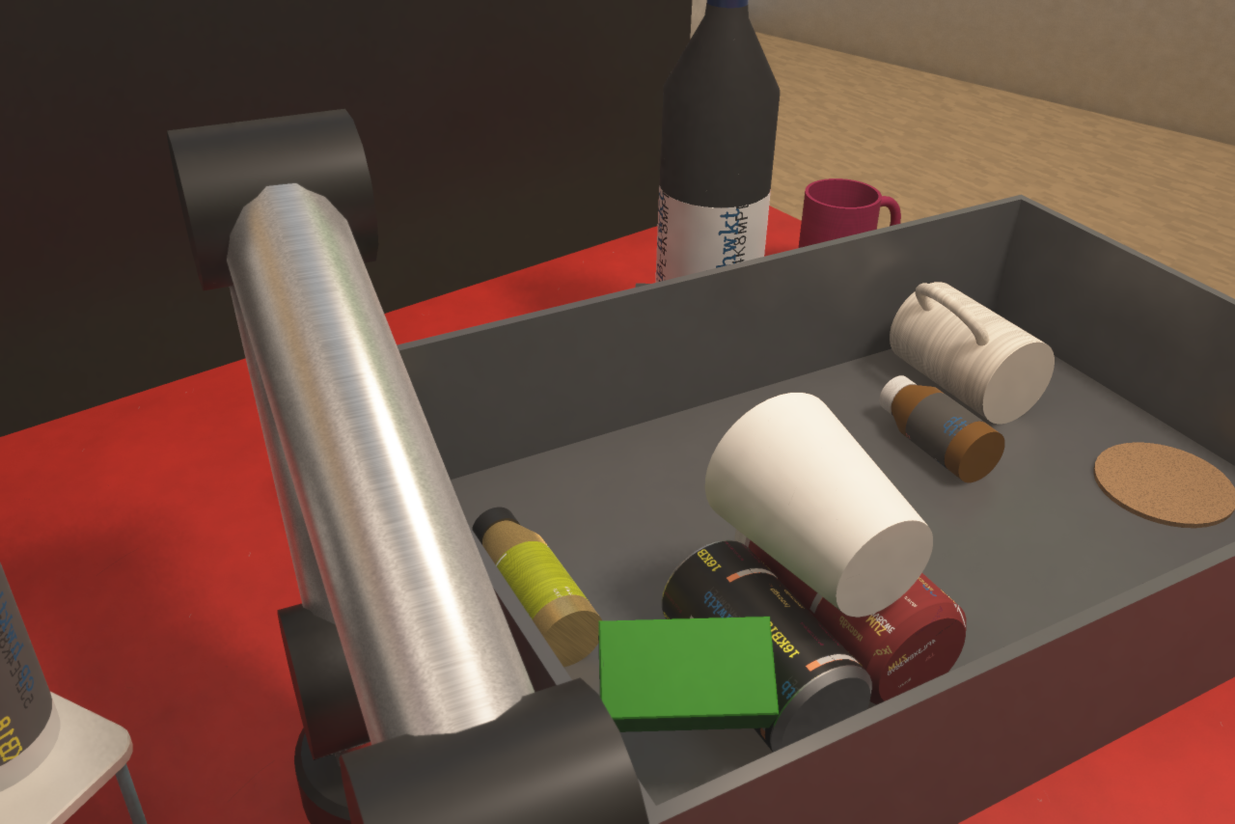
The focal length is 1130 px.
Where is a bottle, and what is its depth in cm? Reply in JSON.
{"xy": [716, 147], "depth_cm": 83.1}
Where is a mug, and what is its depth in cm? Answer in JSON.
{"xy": [972, 352], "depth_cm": 87.0}
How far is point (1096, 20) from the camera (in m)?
3.792
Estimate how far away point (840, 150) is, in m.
3.585
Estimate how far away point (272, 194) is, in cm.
49.0
